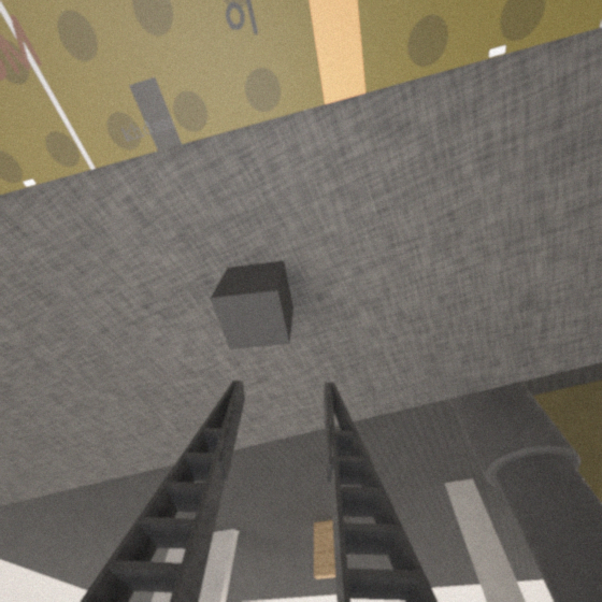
The distance between the lens and the block at (254, 305) is 6.8 inches.
Depth comparison of the surface at (347, 191) and the surface at (569, 432): the farther is the surface at (569, 432).
The distance between the camera and the surface at (483, 128) comes out to 6.1 inches.
Between the surface at (463, 137) and the block at (254, 305), the distance is 6.0 inches.
The surface at (383, 372) lies at roughly 10.2 inches from the camera.
From the viewpoint, the surface at (228, 563) is farther than the surface at (218, 152) by approximately 78.7 inches.
